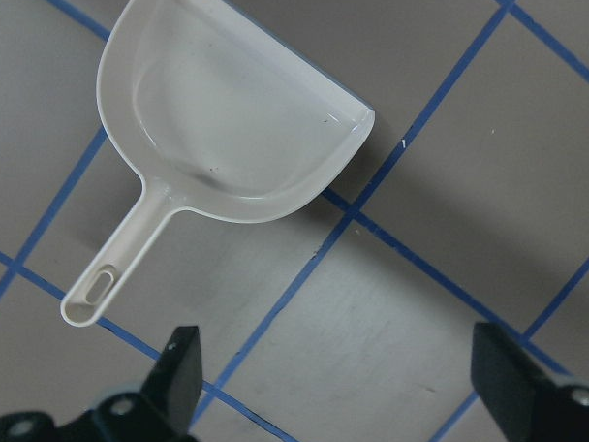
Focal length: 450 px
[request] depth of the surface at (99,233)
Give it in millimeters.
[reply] 444mm
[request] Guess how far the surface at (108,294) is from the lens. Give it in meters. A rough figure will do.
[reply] 0.37m
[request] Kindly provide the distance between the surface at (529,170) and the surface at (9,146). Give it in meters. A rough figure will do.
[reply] 0.50m
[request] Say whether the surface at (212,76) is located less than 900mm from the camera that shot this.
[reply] yes
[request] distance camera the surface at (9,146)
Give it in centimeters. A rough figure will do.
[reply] 43cm
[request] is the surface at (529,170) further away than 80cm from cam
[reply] no
